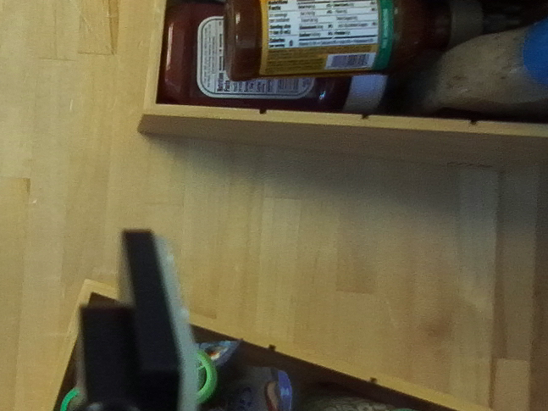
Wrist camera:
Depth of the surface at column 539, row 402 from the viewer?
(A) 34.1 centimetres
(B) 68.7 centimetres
(B)

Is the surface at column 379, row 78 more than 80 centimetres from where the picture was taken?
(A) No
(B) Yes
(A)

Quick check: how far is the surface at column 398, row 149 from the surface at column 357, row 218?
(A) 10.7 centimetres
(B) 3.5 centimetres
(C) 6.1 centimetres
(C)

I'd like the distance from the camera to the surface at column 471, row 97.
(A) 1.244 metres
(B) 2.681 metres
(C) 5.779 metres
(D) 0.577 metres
(D)

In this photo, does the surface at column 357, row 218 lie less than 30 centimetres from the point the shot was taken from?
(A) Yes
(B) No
(B)

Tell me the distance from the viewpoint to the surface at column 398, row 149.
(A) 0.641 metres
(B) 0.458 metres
(A)

